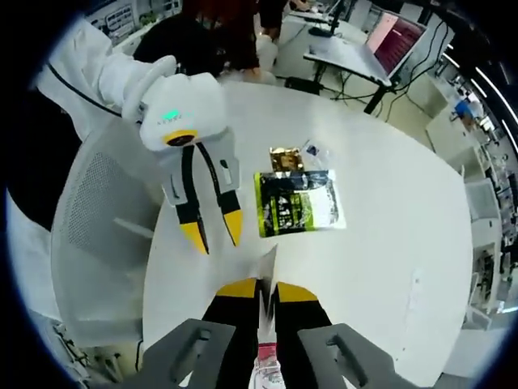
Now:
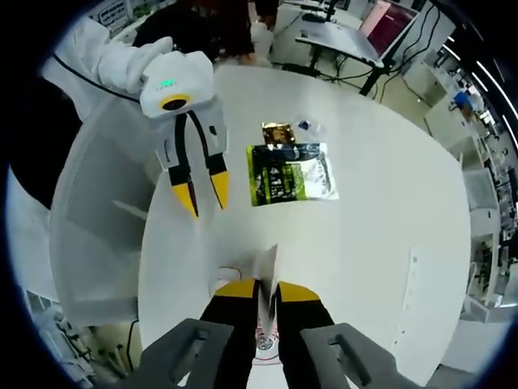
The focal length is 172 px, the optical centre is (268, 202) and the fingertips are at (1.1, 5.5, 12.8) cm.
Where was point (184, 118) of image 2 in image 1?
[191, 150]
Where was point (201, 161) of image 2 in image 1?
[212, 198]
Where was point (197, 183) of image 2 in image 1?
[206, 219]
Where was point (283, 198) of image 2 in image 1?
[291, 229]
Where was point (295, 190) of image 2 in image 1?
[303, 221]
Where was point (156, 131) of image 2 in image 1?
[161, 164]
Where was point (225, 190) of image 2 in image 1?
[238, 229]
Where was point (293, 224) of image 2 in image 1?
[301, 253]
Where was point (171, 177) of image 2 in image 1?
[179, 214]
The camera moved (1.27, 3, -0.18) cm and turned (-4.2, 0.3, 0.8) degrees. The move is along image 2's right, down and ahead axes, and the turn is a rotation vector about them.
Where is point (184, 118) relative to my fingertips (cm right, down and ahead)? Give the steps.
Same point in image 1: (191, 150)
Lens distortion: too large to triangulate
Depth ≈ 17.2 cm
Right of the camera ≈ -10.2 cm
Down from the camera ≈ -10.1 cm
Offset = (right, down, depth) − fingertips = (-10.2, -10.1, 17.2) − (1.1, 5.5, 12.8) = (-11.3, -15.6, 4.4) cm
Between the fingers? no
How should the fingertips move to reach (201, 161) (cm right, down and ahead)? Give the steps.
Same point in image 1: (212, 198)
Lens distortion: too large to triangulate
Depth ≈ 29.9 cm
Right of the camera ≈ -12.4 cm
Down from the camera ≈ -7.6 cm
Offset = (right, down, depth) − fingertips = (-12.4, -7.6, 29.9) − (1.1, 5.5, 12.8) = (-13.5, -13.1, 17.1) cm
Between the fingers? no
